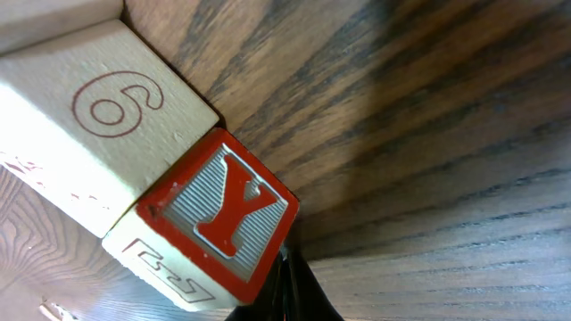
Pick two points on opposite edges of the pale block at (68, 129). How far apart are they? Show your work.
True size ≈ 3.7 cm
Edges: (20, 178), (148, 50)
Size in pixels = √((148 - 20)² + (178 - 50)²) = 181 px
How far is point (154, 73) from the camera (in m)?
0.062
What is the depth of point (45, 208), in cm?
18.1
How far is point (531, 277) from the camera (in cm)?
6.2
